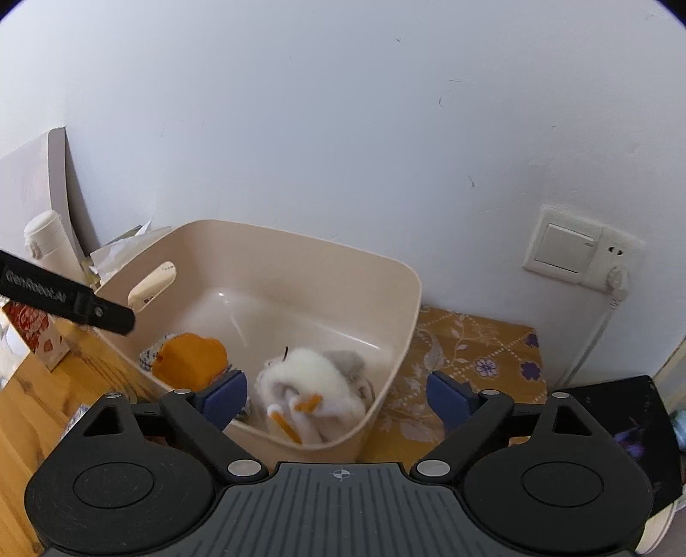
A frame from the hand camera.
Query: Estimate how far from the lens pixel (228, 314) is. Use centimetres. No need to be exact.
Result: Somewhere near 38 cm.
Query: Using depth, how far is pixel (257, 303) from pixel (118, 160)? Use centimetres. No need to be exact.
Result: Straight line: 33 cm.
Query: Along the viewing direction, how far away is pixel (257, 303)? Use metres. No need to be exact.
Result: Its depth is about 0.38 m.
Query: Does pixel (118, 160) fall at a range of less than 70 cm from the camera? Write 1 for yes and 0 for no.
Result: 1
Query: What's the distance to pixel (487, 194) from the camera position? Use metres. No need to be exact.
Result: Estimated at 0.29 m.
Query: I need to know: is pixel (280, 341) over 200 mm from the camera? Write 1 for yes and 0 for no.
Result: 1
